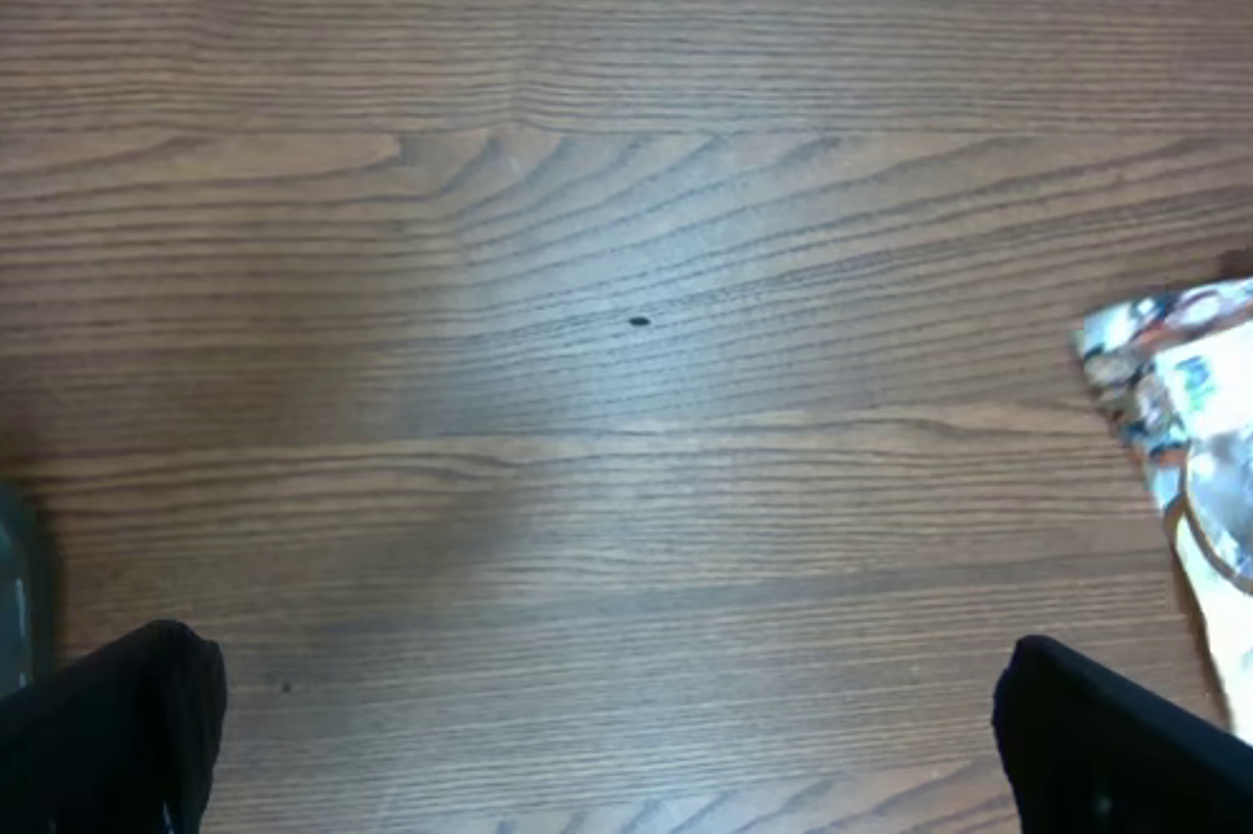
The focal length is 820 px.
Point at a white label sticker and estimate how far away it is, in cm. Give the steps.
Position in the image: (1236, 379)
Edge pixels: (1220, 334), (1251, 425)
Span in the image = sqrt((1251 - 1220)**2 + (425 - 334)**2) = 96 px
Physical span ~ 4.1 cm
Distance from the camera = focal length * physical span / span in the image = 820 * 4.1 / 96 = 35.0 cm
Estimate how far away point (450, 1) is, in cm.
32.9
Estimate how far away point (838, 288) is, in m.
0.357
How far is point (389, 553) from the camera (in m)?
0.331
